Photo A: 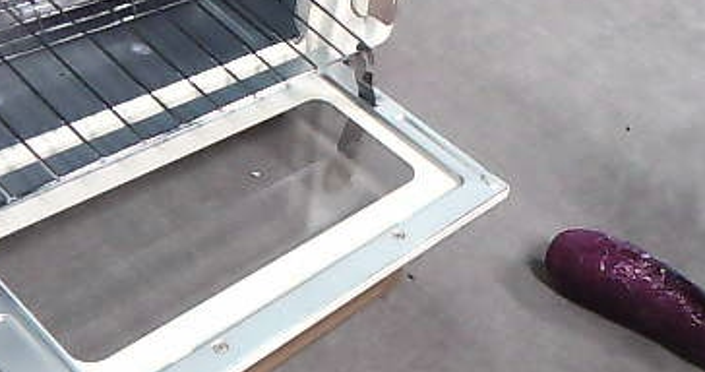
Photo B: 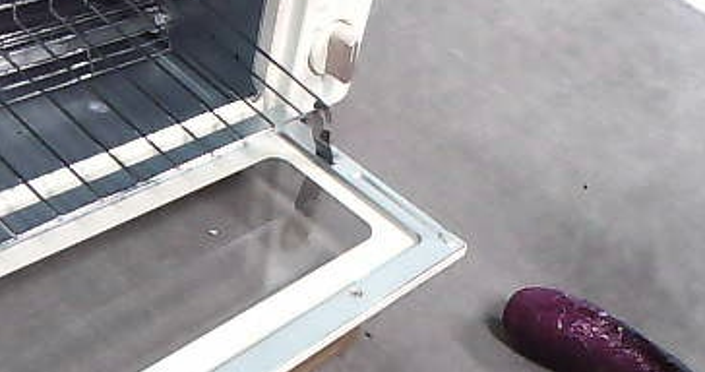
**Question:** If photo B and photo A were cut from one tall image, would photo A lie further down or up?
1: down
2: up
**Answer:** 1: down

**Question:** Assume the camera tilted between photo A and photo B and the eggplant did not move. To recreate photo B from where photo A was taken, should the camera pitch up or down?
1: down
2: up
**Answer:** 2: up

